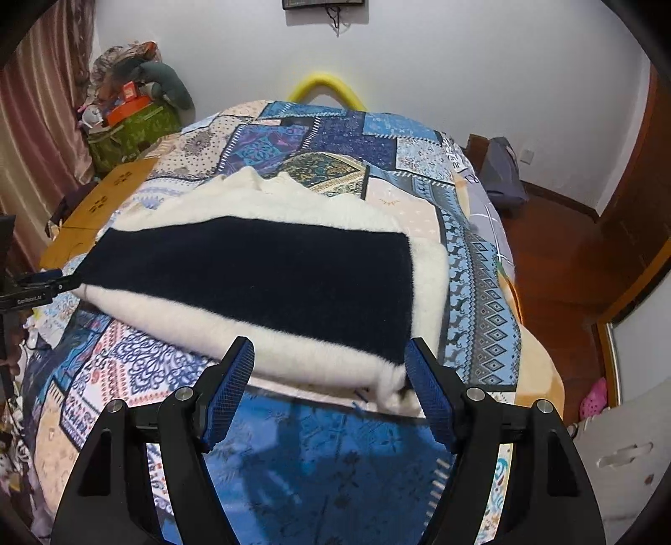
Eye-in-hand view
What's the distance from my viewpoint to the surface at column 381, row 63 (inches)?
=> 38.0 inches.
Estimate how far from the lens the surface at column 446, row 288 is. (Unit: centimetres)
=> 20.1 centimetres.
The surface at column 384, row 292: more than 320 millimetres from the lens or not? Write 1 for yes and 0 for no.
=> 0
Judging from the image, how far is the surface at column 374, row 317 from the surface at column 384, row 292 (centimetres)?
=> 2.1 centimetres.
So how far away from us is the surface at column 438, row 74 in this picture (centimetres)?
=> 93.6 centimetres.
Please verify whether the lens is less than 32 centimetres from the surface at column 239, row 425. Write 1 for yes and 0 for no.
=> 1
